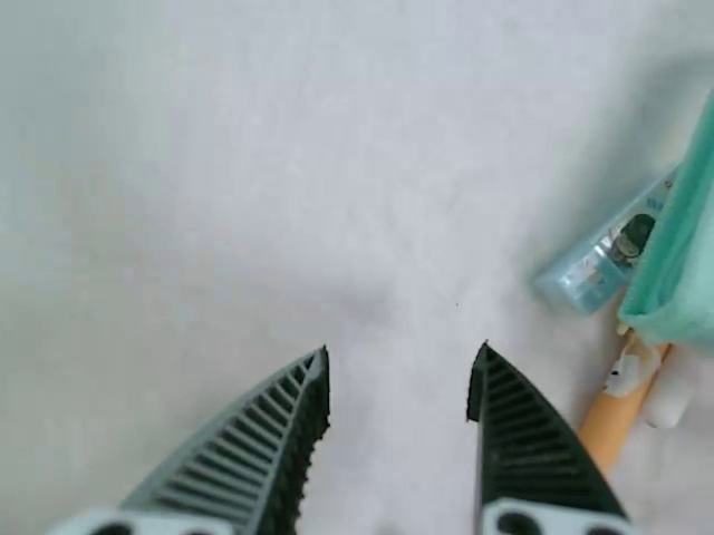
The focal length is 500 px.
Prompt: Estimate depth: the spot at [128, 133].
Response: 182 millimeters

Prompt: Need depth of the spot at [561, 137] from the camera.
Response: 183 millimeters

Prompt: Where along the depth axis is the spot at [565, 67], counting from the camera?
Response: 187 millimeters

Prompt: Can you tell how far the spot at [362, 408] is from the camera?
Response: 172 millimeters

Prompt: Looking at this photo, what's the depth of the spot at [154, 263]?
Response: 178 millimeters

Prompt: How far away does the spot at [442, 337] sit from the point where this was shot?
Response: 175 millimeters

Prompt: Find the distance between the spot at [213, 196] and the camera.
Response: 181 millimeters

